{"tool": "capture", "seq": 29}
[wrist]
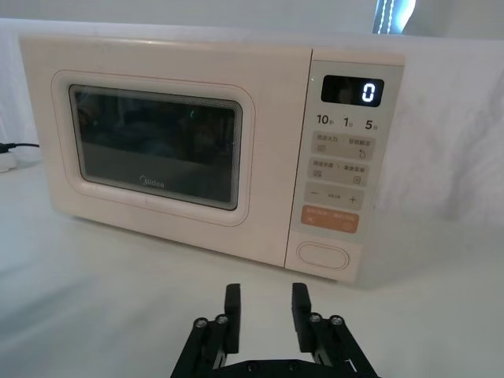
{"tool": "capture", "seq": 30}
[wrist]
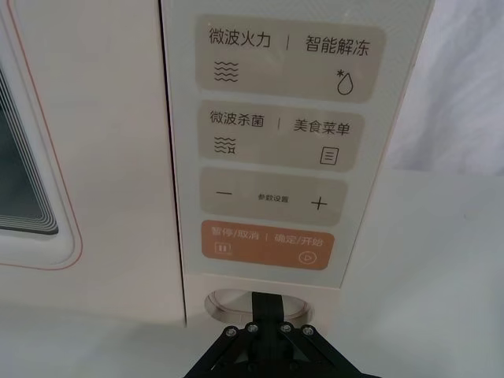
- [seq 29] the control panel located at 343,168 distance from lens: 30 cm.
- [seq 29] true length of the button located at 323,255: 6 cm.
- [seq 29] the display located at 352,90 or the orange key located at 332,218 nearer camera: The display.
